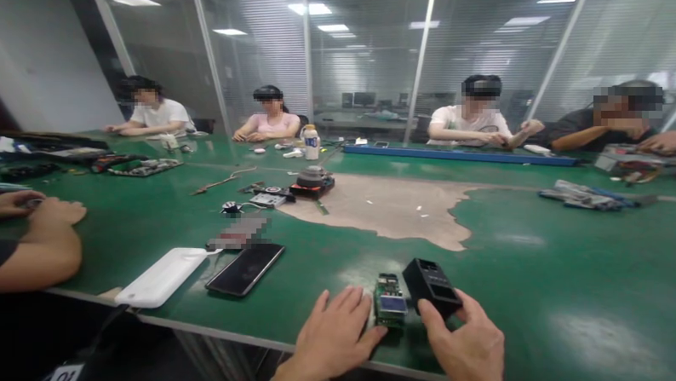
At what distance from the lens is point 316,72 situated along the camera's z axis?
298.06 inches

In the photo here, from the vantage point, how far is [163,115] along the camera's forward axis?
2.513 m

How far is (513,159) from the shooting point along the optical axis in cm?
133.1

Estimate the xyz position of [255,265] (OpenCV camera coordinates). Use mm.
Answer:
(-159, 191, 498)

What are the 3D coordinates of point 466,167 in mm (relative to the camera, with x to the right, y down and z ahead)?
(659, -154, 1369)

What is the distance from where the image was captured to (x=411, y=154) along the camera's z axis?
4.562 feet

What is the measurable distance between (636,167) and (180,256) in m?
1.717

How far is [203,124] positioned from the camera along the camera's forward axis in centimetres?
291.4

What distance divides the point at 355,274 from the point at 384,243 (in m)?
0.143

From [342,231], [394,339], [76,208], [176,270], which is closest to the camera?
[394,339]

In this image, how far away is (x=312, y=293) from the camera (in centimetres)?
43.2

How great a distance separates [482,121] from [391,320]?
1.841 meters

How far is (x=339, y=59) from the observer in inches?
295.68

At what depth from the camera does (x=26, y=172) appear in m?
1.142

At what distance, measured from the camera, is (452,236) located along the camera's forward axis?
2.093 ft

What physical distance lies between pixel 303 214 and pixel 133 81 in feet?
8.796

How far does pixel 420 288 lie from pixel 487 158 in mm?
1222

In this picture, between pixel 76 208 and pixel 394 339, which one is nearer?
pixel 394 339

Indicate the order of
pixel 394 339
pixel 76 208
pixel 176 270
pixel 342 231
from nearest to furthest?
pixel 394 339 < pixel 176 270 < pixel 342 231 < pixel 76 208

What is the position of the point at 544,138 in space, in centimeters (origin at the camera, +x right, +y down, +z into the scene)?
(166.0, -55.2, 215.6)

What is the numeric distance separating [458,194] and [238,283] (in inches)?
31.35

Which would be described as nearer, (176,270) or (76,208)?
(176,270)
